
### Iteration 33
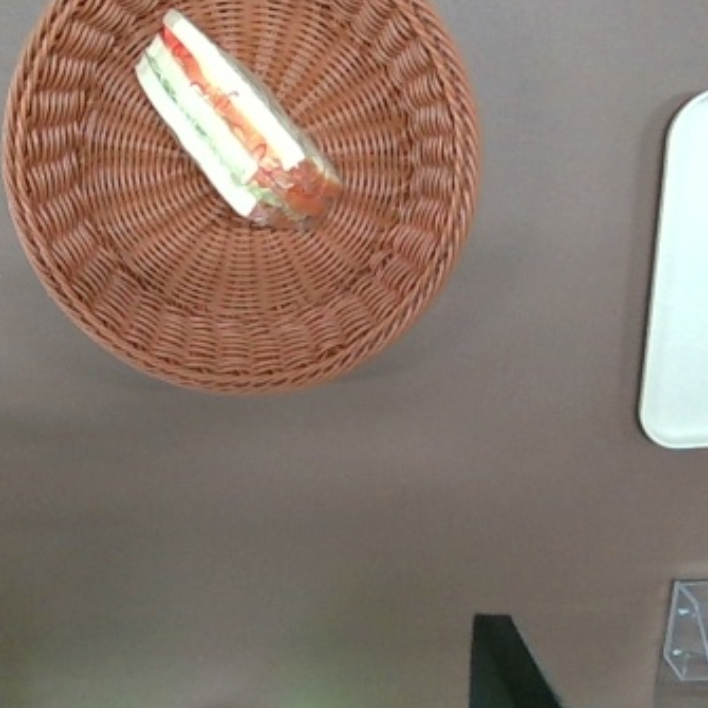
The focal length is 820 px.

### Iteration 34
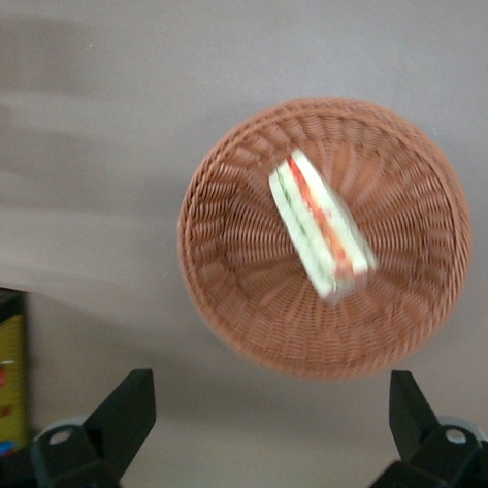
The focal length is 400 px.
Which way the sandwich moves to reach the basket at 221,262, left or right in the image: left.
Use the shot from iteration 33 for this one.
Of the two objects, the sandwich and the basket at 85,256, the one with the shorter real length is the sandwich.
